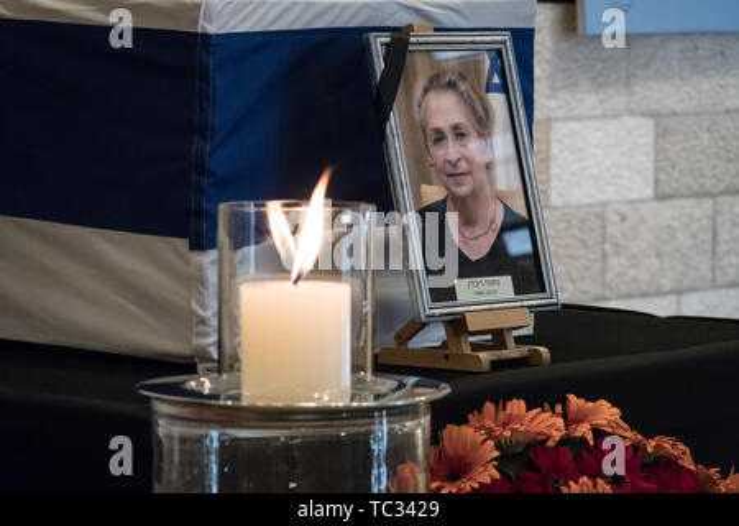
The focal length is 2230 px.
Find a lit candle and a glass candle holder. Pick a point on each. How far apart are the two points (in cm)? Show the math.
Lit candle: at (296, 321), depth ≈ 159.3 cm
Glass candle holder: at (294, 299), depth ≈ 159.3 cm
Offset across the image ≈ 1.5 cm
Depth offset = 159.3 - 159.3 = 0.0 cm
Distance = sqrt(offset across the image^2 + depth offset^2) = sqrt(1.5^2 + 0.0^2) = 1.5 cm
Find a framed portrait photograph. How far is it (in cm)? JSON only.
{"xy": [465, 176], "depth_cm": 223.5}
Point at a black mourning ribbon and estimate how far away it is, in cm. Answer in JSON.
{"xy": [390, 78], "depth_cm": 220.2}
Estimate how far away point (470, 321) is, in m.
2.187
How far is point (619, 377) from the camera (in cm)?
214.3
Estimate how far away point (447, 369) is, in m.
2.184
